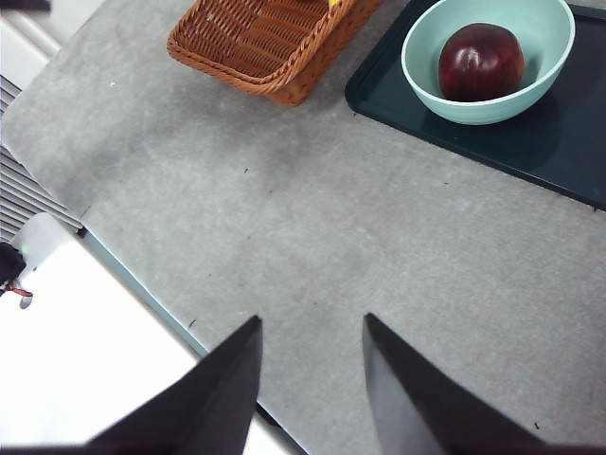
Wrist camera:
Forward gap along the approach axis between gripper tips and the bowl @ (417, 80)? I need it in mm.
262 mm
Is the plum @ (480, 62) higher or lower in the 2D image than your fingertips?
Higher
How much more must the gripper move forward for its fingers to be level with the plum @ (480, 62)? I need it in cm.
23.4 cm
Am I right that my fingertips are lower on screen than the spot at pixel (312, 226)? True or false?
True
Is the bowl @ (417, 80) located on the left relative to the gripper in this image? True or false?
False
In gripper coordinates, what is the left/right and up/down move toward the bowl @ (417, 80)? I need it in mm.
86 mm right; 57 mm up
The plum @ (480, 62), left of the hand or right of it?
Right
